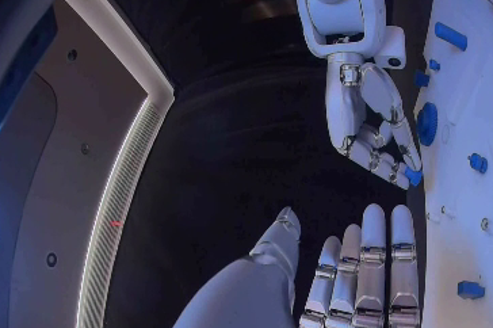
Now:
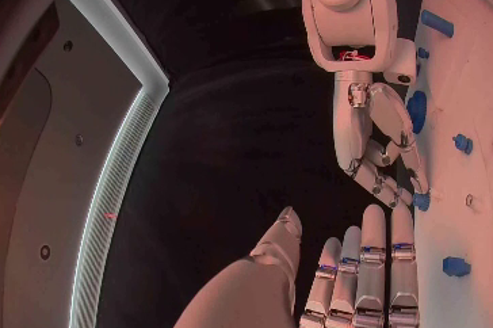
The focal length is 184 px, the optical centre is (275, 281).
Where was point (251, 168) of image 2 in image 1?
[257, 177]
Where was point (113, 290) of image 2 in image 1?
[118, 298]
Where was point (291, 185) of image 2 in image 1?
[298, 194]
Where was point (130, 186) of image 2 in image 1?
[136, 193]
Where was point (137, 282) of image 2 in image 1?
[143, 290]
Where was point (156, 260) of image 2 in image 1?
[162, 269]
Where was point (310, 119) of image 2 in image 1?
[317, 127]
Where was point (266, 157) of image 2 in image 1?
[272, 166]
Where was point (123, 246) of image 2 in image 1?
[129, 253]
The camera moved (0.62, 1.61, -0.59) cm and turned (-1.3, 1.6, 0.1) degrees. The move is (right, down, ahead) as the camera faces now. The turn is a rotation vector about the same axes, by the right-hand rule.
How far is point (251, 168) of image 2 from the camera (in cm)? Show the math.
Same point in image 1: (257, 177)
Lens distortion: too large to triangulate
Depth ≈ 67.4 cm
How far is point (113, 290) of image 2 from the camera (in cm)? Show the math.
Same point in image 1: (118, 298)
Lens distortion: too large to triangulate
Depth ≈ 80.8 cm
